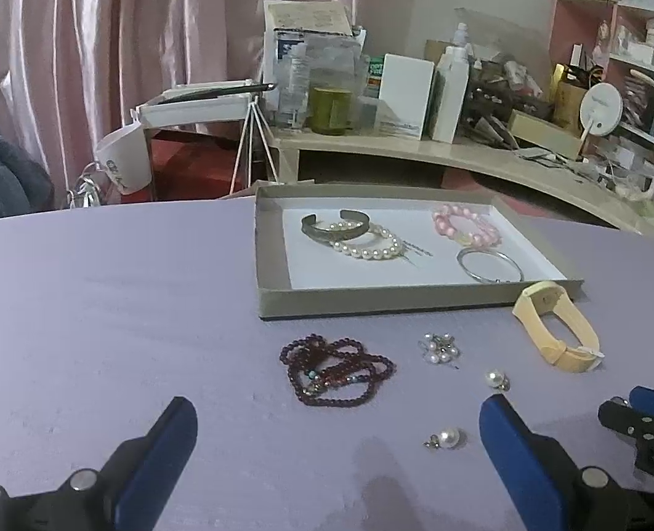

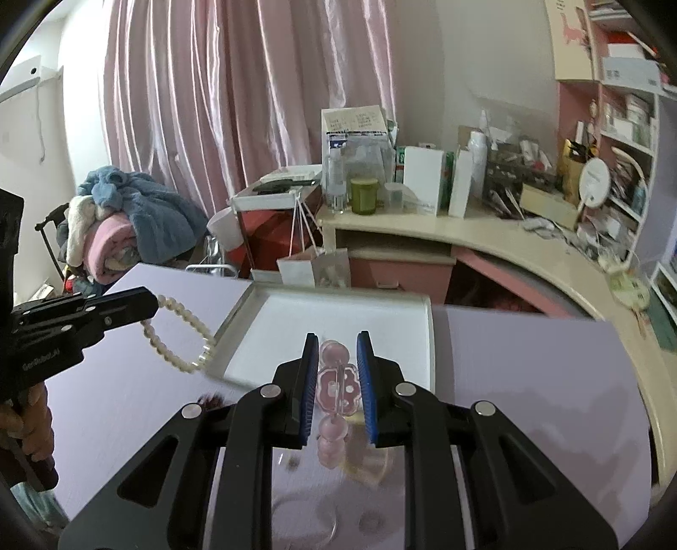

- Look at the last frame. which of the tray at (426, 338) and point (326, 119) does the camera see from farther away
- Between the tray at (426, 338) and point (326, 119), the greater distance from the camera belongs to point (326, 119).
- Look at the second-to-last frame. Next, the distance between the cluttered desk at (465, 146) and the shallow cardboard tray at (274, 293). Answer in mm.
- The direct distance between the cluttered desk at (465, 146) and the shallow cardboard tray at (274, 293) works out to 757 mm.
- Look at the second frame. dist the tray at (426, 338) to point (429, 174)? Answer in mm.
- The 3D distance between the tray at (426, 338) and point (429, 174) comes to 487 mm.
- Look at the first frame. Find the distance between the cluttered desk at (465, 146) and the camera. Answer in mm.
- The cluttered desk at (465, 146) sits 838 mm from the camera.
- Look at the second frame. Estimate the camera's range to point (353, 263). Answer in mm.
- Point (353, 263) appears at a camera distance of 761 mm.
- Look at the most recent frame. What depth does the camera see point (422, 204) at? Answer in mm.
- Looking through the camera, point (422, 204) is about 702 mm away.
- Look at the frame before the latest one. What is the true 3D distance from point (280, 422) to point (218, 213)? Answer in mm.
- The estimated distance from point (218, 213) to point (280, 422) is 268 mm.
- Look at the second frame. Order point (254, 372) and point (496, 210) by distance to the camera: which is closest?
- Of point (254, 372) and point (496, 210), the lower depth value goes to point (254, 372).
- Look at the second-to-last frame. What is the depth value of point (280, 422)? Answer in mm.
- The z-distance from the camera to point (280, 422) is 197 mm.
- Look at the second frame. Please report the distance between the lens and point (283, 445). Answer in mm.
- Relative to the camera, point (283, 445) sits at a depth of 64 mm.
